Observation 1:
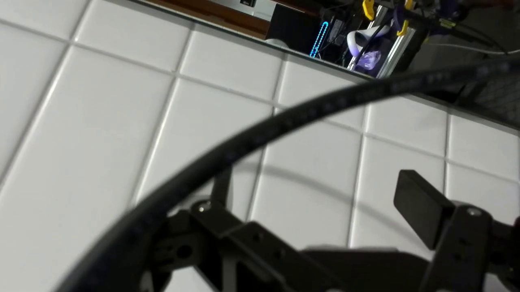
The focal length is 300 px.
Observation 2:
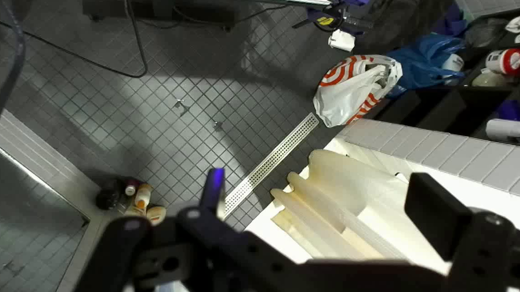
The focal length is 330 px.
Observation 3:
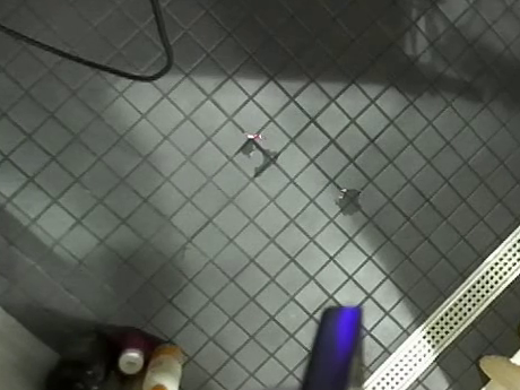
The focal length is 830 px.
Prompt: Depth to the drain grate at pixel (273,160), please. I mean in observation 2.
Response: ~62.4 inches.

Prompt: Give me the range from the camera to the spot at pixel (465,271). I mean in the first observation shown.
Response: ~3.0 inches.

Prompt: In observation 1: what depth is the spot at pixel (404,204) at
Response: ~5.9 inches.

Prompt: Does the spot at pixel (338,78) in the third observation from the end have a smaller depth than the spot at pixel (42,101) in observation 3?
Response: Yes.

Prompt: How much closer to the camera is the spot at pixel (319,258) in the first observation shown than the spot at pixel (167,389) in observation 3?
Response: 50.8 inches.

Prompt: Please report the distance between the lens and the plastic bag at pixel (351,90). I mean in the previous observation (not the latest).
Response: ~55.8 inches.

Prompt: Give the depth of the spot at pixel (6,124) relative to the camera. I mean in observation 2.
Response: ~48.0 inches.

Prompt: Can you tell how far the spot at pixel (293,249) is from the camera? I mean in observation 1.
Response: ~3.4 inches.

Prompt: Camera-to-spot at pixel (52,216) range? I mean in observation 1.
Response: ~6.6 inches.

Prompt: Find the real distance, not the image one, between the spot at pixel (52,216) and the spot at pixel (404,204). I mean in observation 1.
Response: ~7.5 inches.

